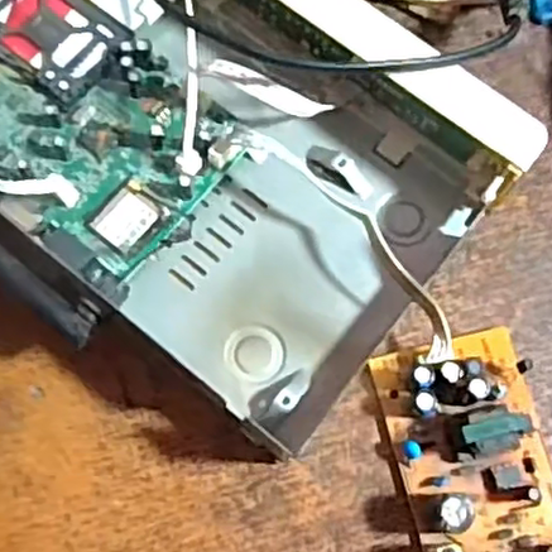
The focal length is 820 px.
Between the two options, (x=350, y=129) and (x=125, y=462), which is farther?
(x=350, y=129)

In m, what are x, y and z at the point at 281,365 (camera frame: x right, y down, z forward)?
(0.002, 0.032, 0.294)

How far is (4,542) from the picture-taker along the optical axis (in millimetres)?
273

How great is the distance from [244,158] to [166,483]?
0.124m

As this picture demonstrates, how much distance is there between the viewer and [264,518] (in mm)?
278

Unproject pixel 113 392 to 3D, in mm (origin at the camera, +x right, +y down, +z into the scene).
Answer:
(-58, 41, 291)

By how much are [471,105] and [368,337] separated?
89 millimetres

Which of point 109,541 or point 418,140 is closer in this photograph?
point 109,541

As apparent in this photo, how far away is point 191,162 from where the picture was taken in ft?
0.989

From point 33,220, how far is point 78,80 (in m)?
0.059

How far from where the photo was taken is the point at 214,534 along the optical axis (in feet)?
0.907

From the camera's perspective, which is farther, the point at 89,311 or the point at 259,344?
the point at 259,344

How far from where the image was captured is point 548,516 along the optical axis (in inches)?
10.93

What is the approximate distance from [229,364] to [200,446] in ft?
0.100

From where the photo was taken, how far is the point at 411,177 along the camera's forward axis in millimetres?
320

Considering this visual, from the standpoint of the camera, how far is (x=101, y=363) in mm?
292

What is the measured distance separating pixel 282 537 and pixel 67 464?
0.255 ft

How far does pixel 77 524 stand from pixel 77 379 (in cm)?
5.0

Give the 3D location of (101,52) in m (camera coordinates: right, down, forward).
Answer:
(-0.068, -0.087, 0.320)

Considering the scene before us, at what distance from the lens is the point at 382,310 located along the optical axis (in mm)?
301

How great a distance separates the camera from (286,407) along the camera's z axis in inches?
11.06
